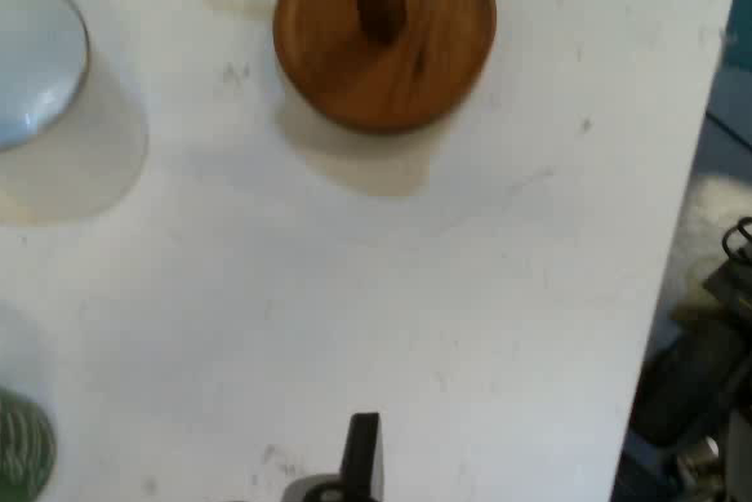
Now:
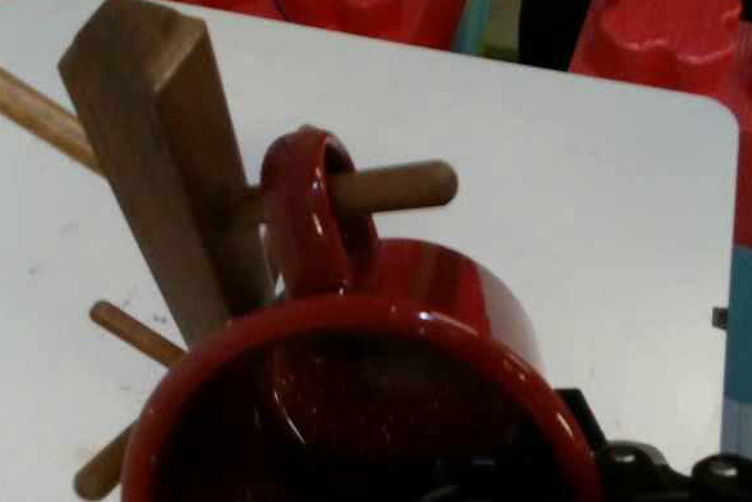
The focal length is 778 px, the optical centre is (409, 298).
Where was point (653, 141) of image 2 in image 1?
out of view
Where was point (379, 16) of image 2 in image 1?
out of view
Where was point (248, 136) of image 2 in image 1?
out of view
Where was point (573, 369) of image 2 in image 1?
out of view
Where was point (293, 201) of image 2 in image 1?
out of view
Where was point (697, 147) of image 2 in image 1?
out of view
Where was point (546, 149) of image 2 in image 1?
out of view
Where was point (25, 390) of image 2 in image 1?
out of view
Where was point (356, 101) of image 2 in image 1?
out of view
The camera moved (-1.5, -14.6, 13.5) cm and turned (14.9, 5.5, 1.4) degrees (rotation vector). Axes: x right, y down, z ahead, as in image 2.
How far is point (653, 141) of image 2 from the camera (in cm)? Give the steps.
Match in image 1: out of view, so can't triangulate
Depth ~ 56.7 cm
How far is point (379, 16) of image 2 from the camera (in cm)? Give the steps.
Match in image 1: out of view, so can't triangulate
Depth ~ 74.4 cm
